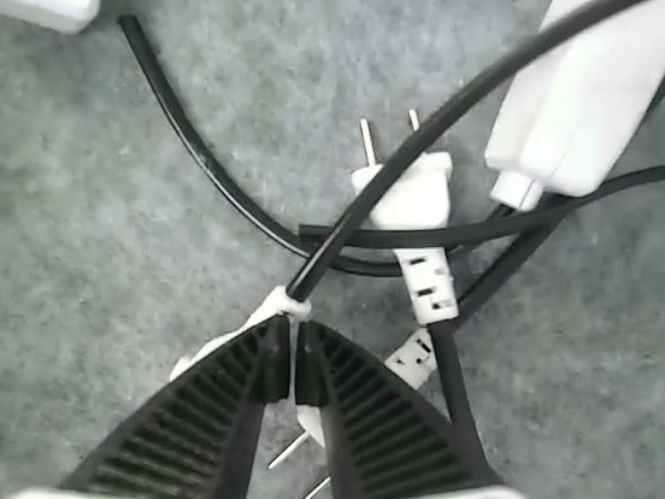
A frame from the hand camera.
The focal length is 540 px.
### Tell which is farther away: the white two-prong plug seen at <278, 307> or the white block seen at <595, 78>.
white two-prong plug

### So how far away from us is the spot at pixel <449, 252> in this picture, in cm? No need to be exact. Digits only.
14

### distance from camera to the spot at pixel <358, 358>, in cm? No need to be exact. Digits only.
11

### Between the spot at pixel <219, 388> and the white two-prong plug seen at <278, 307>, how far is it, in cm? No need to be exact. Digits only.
4

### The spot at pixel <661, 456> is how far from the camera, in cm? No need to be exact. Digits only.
15

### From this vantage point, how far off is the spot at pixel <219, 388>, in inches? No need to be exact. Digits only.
4

